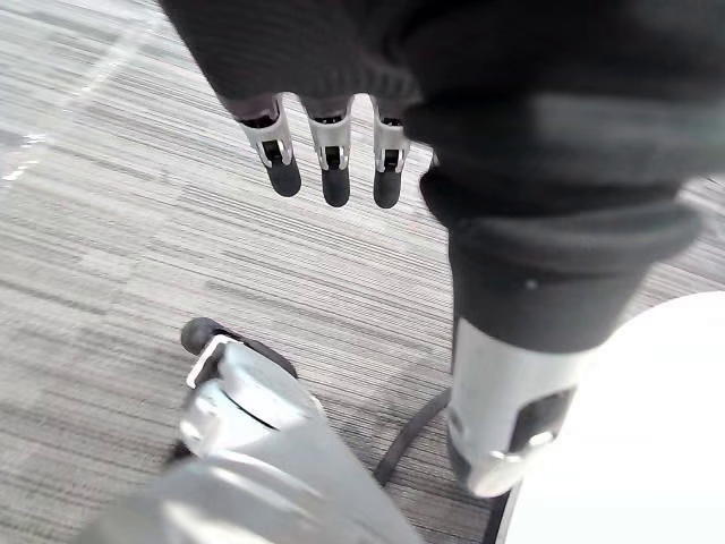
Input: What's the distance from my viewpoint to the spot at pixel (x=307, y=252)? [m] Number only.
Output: 0.673
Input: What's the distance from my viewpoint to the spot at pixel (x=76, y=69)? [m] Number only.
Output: 0.759
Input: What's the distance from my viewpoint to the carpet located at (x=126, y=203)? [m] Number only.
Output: 0.654
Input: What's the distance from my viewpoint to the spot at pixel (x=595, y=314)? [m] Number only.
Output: 0.064
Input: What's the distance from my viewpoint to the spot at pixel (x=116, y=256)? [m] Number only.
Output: 0.610
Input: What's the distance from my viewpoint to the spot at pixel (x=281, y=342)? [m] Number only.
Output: 0.598
